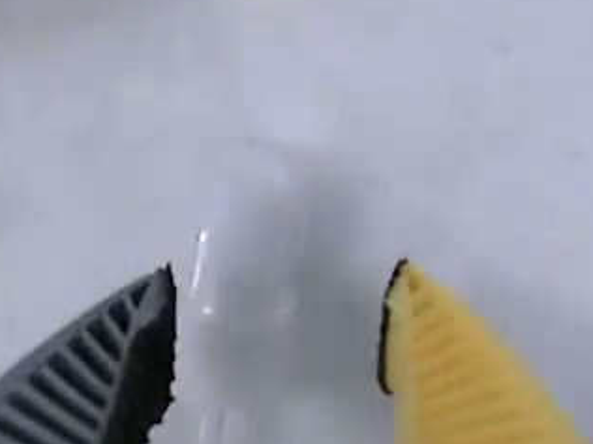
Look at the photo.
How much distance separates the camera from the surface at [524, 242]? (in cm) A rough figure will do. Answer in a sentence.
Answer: The surface at [524, 242] is at a depth of 14 centimetres.
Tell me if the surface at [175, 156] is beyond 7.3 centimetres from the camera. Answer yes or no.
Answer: yes
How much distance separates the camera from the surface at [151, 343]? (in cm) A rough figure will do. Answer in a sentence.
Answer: Along the camera's viewing axis, the surface at [151, 343] is 12 centimetres out.
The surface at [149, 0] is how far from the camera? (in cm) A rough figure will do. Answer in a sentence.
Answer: The distance from the camera to the surface at [149, 0] comes out to 13 centimetres.
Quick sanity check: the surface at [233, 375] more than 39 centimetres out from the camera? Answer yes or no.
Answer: no
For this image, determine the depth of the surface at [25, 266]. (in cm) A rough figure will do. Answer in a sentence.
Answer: By my estimate, the surface at [25, 266] is 16 centimetres from the camera.
